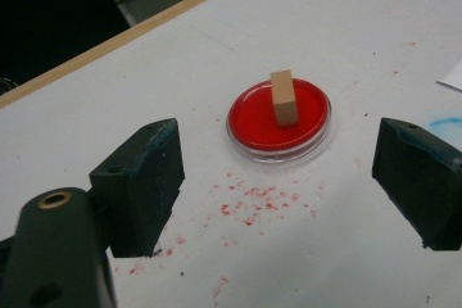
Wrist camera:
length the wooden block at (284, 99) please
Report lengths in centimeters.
3.8 centimeters
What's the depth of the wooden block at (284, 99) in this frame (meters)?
0.183 meters
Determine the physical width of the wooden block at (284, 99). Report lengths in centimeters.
1.4 centimeters
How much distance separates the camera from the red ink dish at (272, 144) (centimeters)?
19.1 centimeters
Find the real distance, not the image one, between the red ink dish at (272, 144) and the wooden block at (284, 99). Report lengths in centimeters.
3.1 centimeters
